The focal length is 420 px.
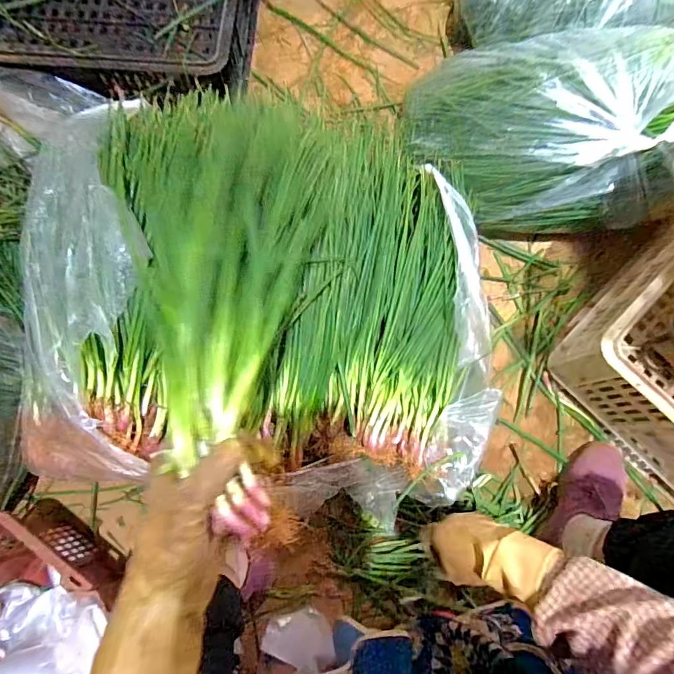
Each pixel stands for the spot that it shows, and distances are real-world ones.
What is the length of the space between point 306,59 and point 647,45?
0.59 m

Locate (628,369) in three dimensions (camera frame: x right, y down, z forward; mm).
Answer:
(391, 44, 568)

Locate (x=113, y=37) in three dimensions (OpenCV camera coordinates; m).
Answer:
(-0.393, -0.526, 0.730)

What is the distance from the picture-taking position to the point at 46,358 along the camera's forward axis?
0.46 metres

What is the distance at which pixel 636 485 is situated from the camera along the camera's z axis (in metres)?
0.70

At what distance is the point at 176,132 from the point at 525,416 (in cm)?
68.9

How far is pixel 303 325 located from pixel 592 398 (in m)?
0.50

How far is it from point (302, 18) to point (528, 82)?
52.8 cm

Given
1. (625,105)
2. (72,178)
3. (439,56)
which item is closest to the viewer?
(72,178)

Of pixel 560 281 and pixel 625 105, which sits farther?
pixel 560 281

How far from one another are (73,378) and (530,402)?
68.9 cm

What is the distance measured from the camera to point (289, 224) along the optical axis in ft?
1.80

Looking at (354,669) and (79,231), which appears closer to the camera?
(354,669)

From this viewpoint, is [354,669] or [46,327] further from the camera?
[46,327]

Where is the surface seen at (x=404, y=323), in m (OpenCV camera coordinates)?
(0.106, -0.020, 0.666)

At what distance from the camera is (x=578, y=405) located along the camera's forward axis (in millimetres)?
716

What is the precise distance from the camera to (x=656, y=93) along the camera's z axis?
0.60 metres

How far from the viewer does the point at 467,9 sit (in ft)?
2.65

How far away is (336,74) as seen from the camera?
34.02 inches

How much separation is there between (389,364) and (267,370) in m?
0.20

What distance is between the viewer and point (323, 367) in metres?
0.60

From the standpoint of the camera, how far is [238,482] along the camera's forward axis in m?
0.27

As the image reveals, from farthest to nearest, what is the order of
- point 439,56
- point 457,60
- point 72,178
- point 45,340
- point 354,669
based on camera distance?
point 439,56 > point 457,60 > point 72,178 > point 45,340 > point 354,669
